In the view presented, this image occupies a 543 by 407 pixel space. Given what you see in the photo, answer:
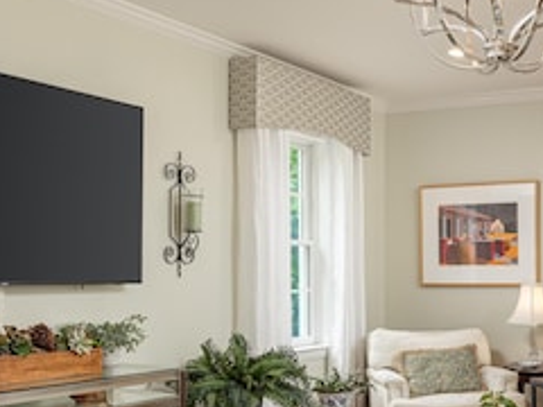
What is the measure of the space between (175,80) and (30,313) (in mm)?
1425

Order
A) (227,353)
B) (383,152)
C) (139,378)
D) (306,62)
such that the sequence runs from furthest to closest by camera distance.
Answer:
(383,152)
(306,62)
(227,353)
(139,378)

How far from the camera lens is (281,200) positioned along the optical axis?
5091 millimetres

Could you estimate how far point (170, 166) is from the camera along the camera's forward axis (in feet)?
15.1

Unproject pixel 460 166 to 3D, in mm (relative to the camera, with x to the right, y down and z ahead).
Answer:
(1311, -268, 6009)

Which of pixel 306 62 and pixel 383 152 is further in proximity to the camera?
pixel 383 152

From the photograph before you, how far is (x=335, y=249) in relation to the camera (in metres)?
5.75

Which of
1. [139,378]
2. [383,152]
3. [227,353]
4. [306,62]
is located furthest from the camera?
[383,152]

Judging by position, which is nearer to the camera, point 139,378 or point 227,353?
point 139,378

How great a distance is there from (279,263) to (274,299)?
214 millimetres

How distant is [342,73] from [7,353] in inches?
112

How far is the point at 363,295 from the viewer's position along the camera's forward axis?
5.85 meters

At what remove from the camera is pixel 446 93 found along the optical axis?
5.94 meters

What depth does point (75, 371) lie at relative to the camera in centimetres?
362

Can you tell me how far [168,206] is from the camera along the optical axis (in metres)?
4.57

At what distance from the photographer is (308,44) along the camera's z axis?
4850mm

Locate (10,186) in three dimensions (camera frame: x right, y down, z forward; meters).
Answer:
(-1.01, -0.05, 3.75)

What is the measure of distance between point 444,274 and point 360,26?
2217 mm

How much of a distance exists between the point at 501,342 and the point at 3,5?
364 cm

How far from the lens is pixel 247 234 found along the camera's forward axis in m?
4.94

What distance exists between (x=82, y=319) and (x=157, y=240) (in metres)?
0.59

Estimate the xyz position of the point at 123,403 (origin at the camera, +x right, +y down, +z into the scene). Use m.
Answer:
(-0.61, 0.84, 3.77)
